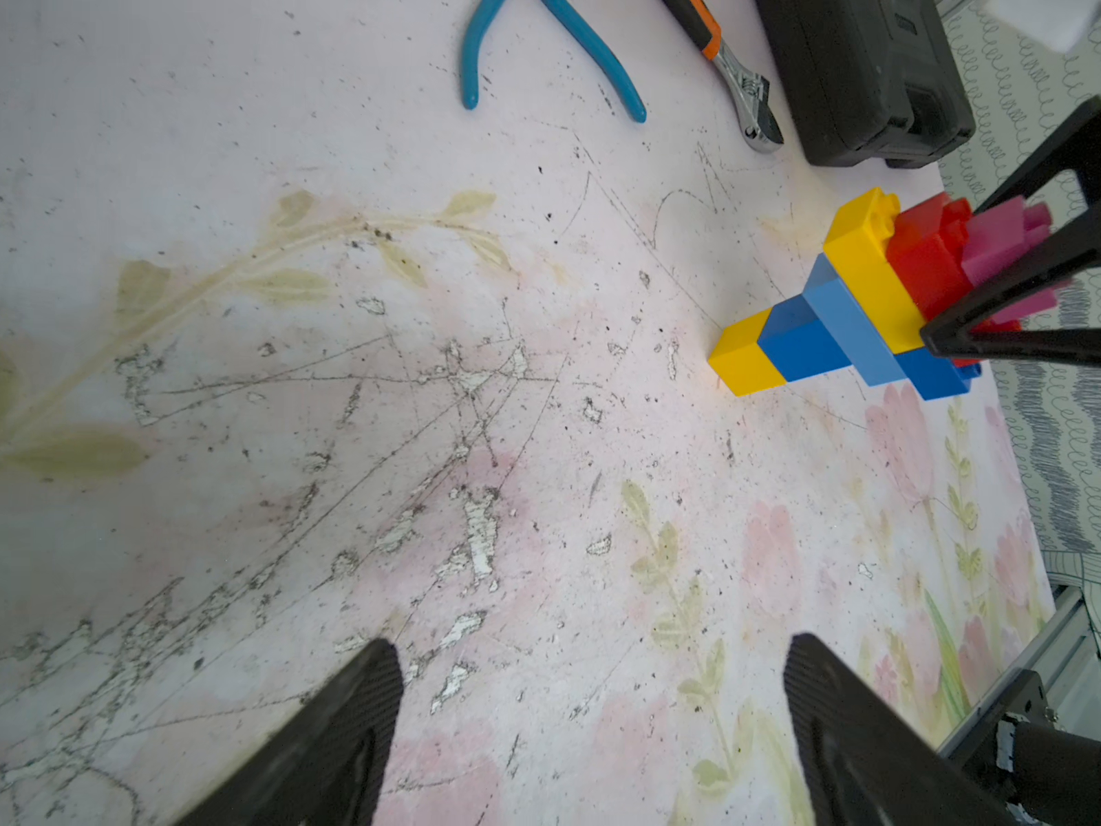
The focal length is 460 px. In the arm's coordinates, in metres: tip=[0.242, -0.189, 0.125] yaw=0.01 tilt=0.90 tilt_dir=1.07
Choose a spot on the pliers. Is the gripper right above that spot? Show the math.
Pliers: pixel (467, 76)
Going straight down, the gripper lands at: (447, 606)
Gap right in the picture ≈ -0.015 m, after correcting for the viewing angle (in raw pixels, the point is right of the landing spot)
Gap up in the picture ≈ 0.232 m
Picture right, in the arm's axes = (cos(yaw), sin(yaw)) = (cos(0.01), sin(0.01)) = (1.000, 0.010)
Picture up, in the arm's axes = (-sin(yaw), cos(yaw)) = (-0.010, 1.000)
Move = gap right × picture right + gap up × picture up = -0.015 × (1.000, 0.010) + 0.232 × (-0.010, 1.000) = (-0.017, 0.232) m
Target = tip + move = (0.242, -0.189) + (-0.017, 0.232) = (0.225, 0.043) m
Length of the move = √((-0.017)² + 0.232²) = 0.233 m
Lined up (within 0.02 m)? 0.233 ≥ 0.02, so no
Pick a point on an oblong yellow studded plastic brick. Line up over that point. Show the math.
Oblong yellow studded plastic brick: pixel (861, 230)
Going straight down, the gripper lands at: (447, 606)
Gap right in the picture ≈ 0.127 m
Gap up in the picture ≈ 0.140 m
Picture right, in the arm's axes = (cos(yaw), sin(yaw)) = (cos(0.01), sin(0.01)) = (1.000, 0.010)
Picture up, in the arm's axes = (-sin(yaw), cos(yaw)) = (-0.010, 1.000)
Move = gap right × picture right + gap up × picture up = 0.127 × (1.000, 0.010) + 0.140 × (-0.010, 1.000) = (0.126, 0.141) m
Target = tip + move = (0.242, -0.189) + (0.126, 0.141) = (0.368, -0.048) m
Length of the move = √(0.126² + 0.141²) = 0.189 m
Lined up to begin with (within 0.02 m)? 0.189 ≥ 0.02, so no
